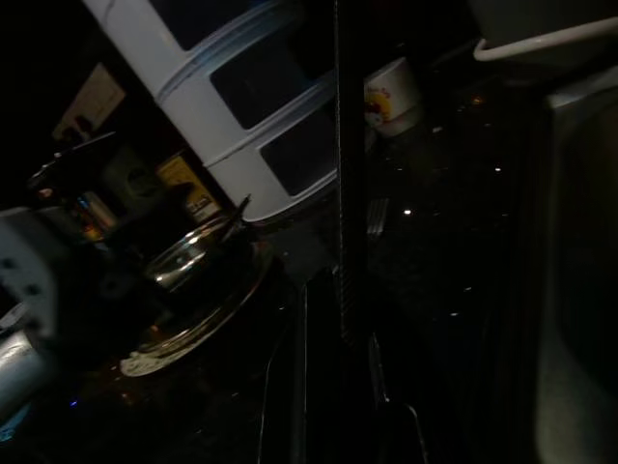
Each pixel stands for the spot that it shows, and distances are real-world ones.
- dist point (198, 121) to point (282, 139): 0.109 meters
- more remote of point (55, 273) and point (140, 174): point (140, 174)
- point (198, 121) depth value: 0.492 meters
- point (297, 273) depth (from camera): 0.346 meters
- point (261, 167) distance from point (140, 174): 0.408 meters
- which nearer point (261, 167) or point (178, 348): point (178, 348)
